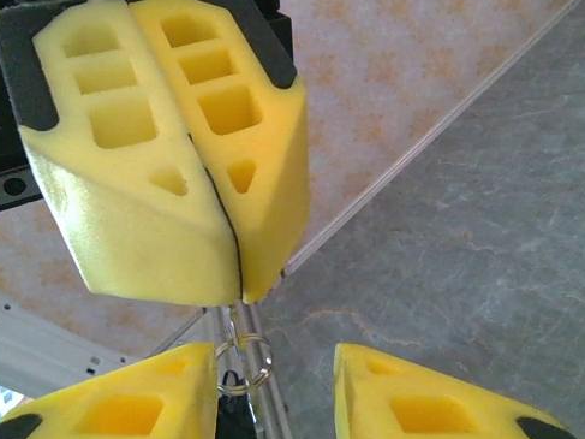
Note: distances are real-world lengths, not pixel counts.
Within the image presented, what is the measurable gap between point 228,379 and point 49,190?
58.3 centimetres

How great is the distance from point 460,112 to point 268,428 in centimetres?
47.6

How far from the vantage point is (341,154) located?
73.6cm

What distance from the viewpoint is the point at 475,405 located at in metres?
0.070

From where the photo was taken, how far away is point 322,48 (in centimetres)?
65.7

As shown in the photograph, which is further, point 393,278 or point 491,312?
point 393,278

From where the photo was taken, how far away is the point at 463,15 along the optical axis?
0.684m

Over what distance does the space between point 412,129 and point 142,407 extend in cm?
72.6

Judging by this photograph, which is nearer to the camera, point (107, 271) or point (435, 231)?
point (107, 271)

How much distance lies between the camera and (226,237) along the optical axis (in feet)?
0.226

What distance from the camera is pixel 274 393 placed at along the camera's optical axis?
1.814ft

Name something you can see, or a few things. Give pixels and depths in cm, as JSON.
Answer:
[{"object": "key", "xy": [234, 327], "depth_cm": 68.2}]

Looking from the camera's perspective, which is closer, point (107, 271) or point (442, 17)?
point (107, 271)

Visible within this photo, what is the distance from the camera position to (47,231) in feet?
2.206

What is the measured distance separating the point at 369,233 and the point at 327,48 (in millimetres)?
270

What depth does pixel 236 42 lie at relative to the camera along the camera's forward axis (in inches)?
3.61

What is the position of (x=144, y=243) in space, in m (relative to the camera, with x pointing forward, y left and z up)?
(0.073, 0.023, -0.004)

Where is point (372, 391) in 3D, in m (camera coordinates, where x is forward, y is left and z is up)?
(0.073, -0.012, -0.026)
